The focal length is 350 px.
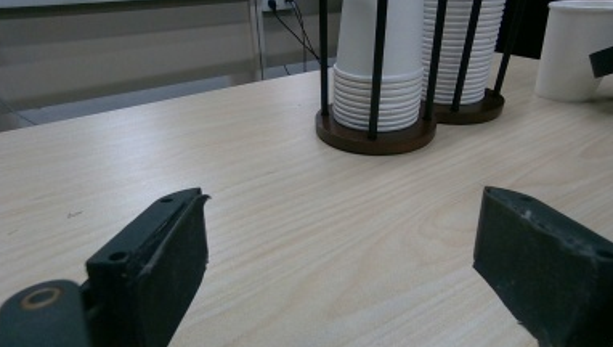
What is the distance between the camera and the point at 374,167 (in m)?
0.261

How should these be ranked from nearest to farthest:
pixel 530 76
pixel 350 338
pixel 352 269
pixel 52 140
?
1. pixel 350 338
2. pixel 352 269
3. pixel 52 140
4. pixel 530 76

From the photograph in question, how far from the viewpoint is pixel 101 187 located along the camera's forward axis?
0.249 m

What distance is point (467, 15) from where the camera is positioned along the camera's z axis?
0.290 metres

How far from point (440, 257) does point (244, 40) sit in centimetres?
161.5

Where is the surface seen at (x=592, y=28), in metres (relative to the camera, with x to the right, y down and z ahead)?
(0.270, -0.137, 0.321)

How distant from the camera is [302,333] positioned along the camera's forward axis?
0.145m

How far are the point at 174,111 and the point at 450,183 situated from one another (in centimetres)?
28.7

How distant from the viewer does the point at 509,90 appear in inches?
15.90

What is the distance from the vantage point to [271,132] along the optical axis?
32.3 cm

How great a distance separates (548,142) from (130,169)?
13.43 inches

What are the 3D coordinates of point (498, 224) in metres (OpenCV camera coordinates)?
(0.048, 0.013, 0.086)

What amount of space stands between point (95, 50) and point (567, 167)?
5.080 feet

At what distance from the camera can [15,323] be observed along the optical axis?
54 mm

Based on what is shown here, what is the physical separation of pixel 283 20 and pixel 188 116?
1.463 metres

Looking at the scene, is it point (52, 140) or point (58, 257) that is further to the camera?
point (52, 140)

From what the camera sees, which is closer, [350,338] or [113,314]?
[113,314]

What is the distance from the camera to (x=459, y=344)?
0.450ft

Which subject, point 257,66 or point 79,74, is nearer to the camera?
point 79,74

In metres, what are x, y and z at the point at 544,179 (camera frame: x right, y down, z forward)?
(0.168, 0.004, 0.240)

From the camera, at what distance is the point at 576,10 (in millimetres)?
322

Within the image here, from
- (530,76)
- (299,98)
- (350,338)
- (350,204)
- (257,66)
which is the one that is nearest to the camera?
(350,338)

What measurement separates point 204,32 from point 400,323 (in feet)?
5.205
